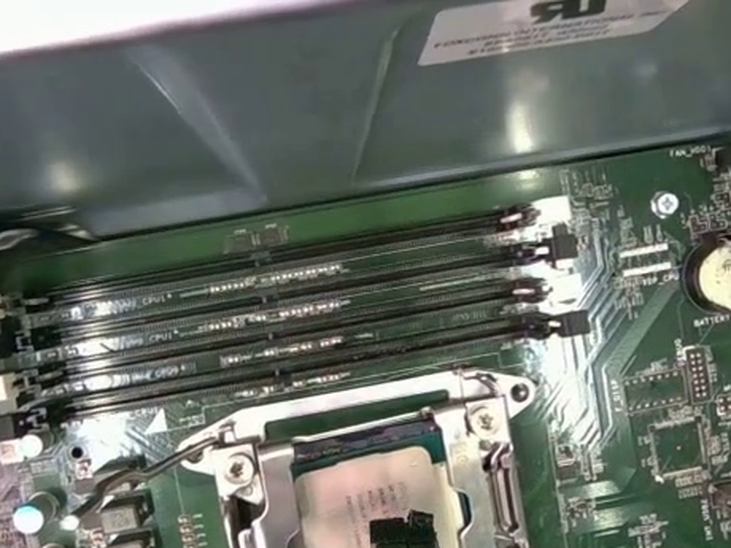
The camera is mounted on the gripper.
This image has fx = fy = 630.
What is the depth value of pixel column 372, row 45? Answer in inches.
2.7 inches
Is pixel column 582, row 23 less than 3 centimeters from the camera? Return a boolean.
false
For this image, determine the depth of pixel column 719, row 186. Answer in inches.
7.4 inches
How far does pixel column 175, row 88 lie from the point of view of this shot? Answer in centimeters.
7.5 centimeters
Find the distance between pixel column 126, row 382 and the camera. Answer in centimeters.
17.3 centimeters
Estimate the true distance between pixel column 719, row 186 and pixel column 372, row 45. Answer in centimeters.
15.7 centimeters
